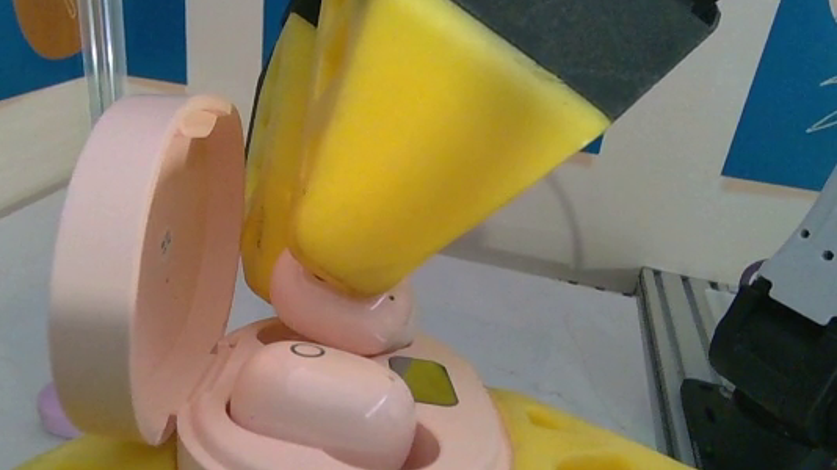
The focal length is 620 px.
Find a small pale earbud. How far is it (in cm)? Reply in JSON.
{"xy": [329, 400], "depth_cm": 6.4}
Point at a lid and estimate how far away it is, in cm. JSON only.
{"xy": [138, 171], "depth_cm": 5.5}
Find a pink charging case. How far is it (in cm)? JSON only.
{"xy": [127, 379], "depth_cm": 5.5}
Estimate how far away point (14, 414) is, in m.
0.44
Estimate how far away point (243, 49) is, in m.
0.79
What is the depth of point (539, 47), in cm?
7.6
